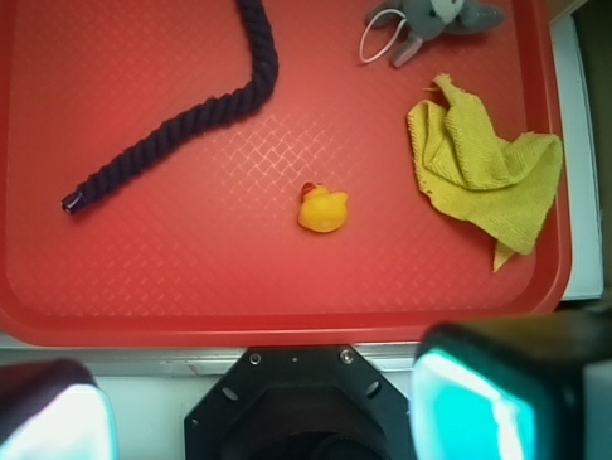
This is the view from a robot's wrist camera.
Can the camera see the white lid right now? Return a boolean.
False
